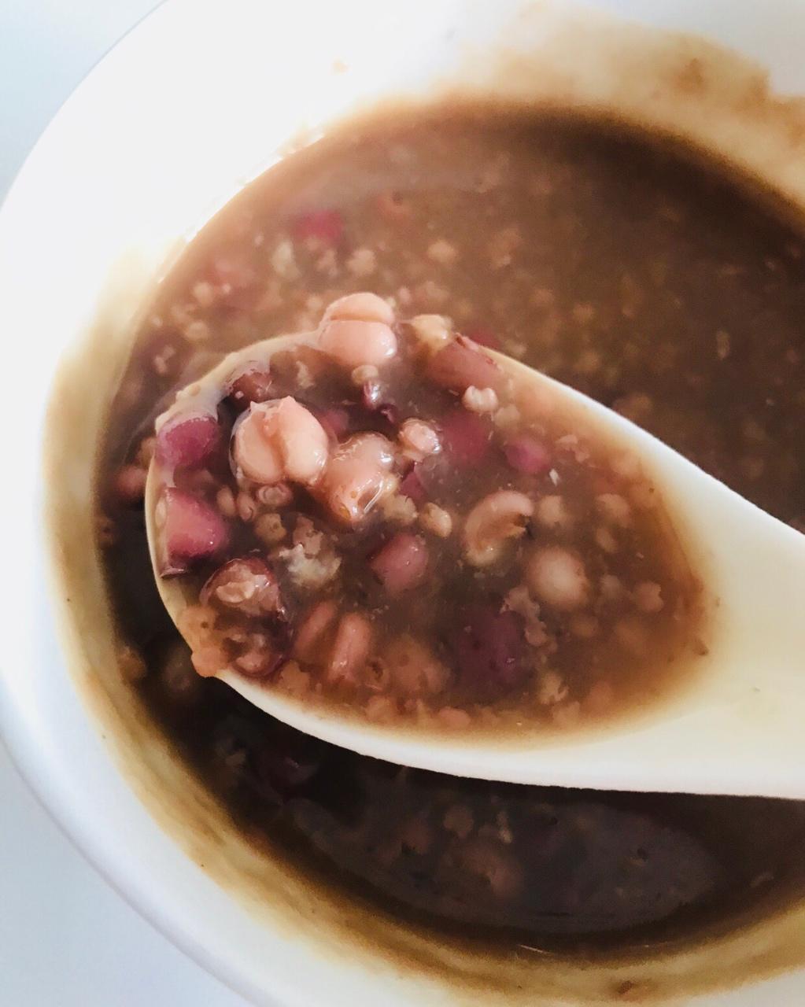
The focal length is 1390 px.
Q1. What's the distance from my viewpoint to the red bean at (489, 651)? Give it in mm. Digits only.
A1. 165

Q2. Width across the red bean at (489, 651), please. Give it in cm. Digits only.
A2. 0.8

